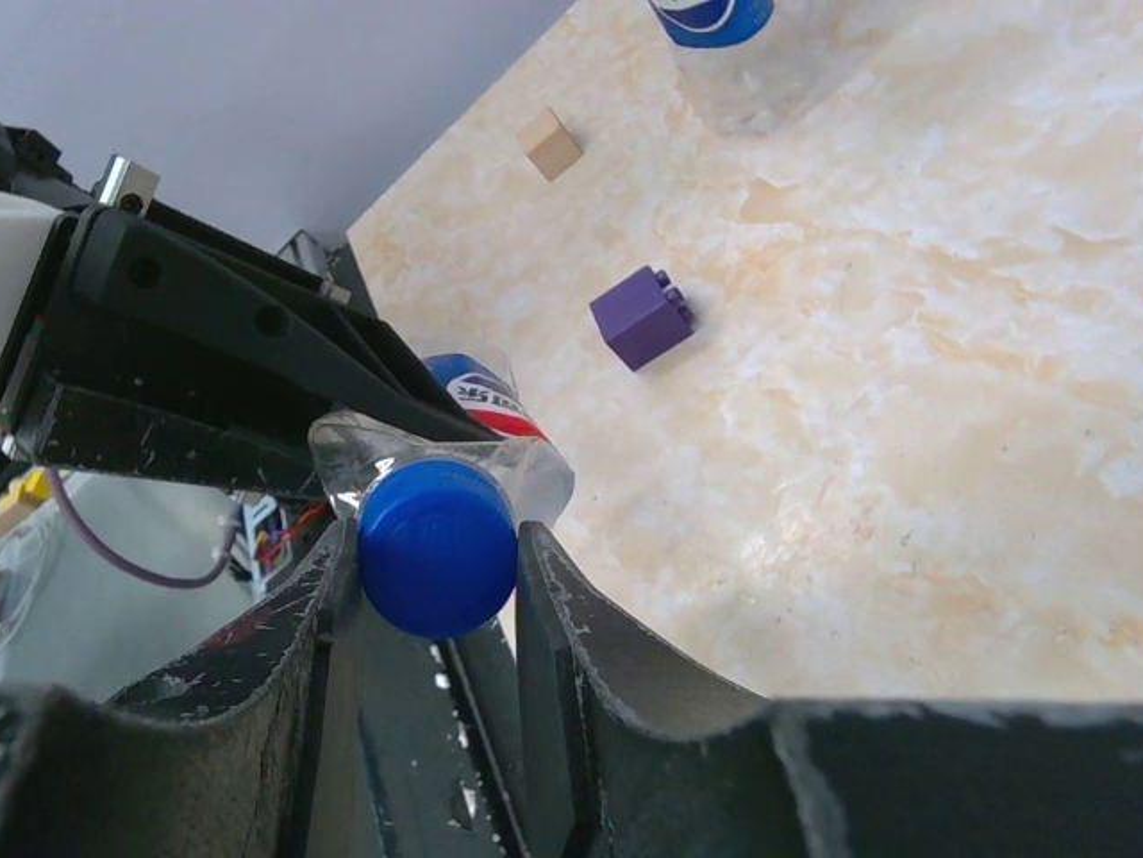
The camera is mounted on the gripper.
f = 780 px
What depth would a depth sensor at the camera report for the bottle at (x=442, y=499), in millimeters? Answer: 135 millimetres
Does the purple cube measure less than 90 millimetres from side to side? Answer: Yes
camera to the purple cube distance pls
Measure in millimeters. Answer: 395 millimetres
Not the pixel distance, the real one: how far is the purple cube at (x=642, y=313) from the bottle at (x=442, y=499), in millimeters? Answer: 285 millimetres
